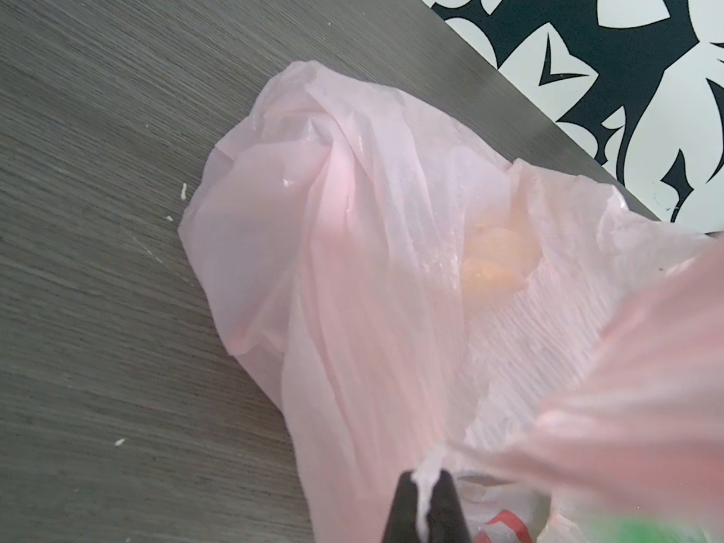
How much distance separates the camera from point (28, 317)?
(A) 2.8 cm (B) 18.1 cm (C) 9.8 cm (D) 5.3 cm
B
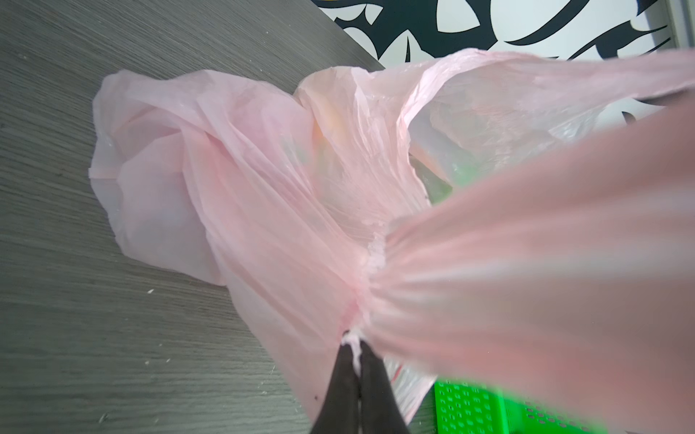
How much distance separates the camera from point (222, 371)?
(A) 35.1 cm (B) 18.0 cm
B
